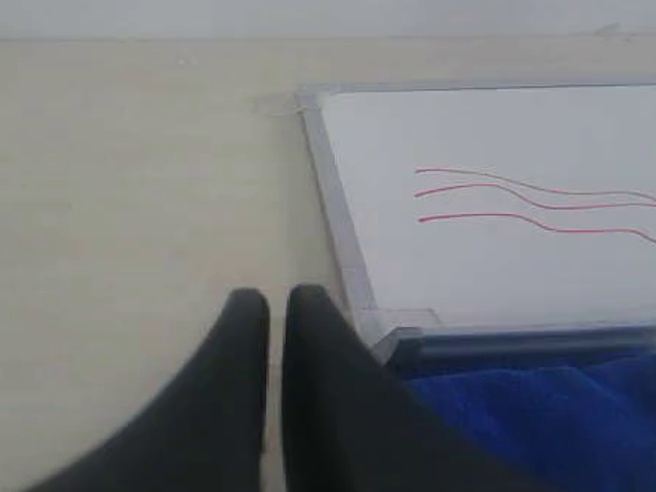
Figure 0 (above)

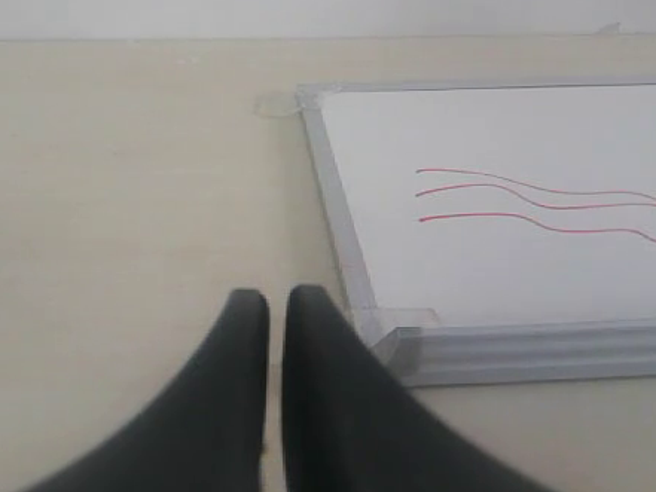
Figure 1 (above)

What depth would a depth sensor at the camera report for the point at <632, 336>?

35.7 cm

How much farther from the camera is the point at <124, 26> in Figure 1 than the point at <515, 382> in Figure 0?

34.3 cm

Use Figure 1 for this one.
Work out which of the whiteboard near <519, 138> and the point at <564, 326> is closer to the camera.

the point at <564, 326>

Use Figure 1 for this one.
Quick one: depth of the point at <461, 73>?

64.8 cm

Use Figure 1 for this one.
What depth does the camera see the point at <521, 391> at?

35.1 cm

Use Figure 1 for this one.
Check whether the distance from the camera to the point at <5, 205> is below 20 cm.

nope

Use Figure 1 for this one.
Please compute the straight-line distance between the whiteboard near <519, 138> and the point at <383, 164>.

10.8 cm

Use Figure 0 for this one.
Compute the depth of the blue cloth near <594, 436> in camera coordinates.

30.6 cm

